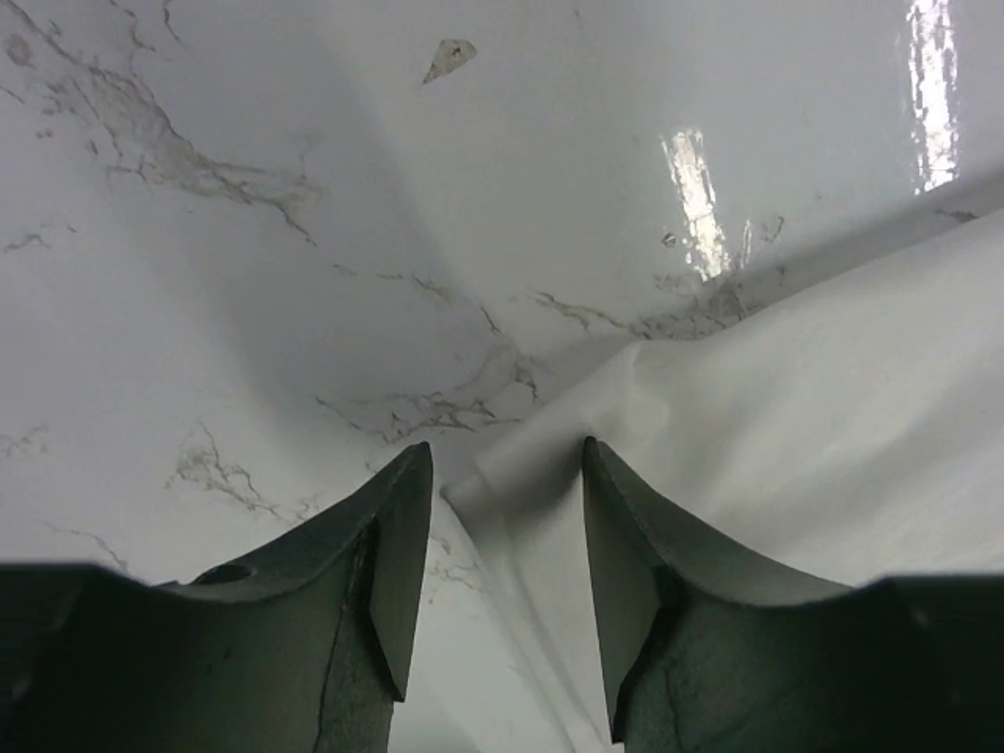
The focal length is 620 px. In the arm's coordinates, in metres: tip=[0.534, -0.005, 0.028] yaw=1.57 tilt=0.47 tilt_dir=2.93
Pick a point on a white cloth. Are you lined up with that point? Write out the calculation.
White cloth: pixel (827, 430)
Spot straight below the gripper: (499, 432)
Gap right in the picture ≈ 0.094 m
Gap up in the picture ≈ -0.007 m
Picture right, in the arm's axes = (cos(yaw), sin(yaw)) = (cos(1.57), sin(1.57)) = (0.001, 1.000)
Picture up, in the arm's axes = (-sin(yaw), cos(yaw)) = (-1.000, 0.001)
Move = gap right × picture right + gap up × picture up = 0.094 × (0.001, 1.000) + (-0.007) × (-1.000, 0.001) = (0.007, 0.094) m
Target = tip + move = (0.534, -0.005) + (0.007, 0.094) = (0.541, 0.089) m
Distance to move = √(0.007² + 0.094²) = 0.094 m
Lined up (within 0.02 m)? 0.094 ≥ 0.02, so no
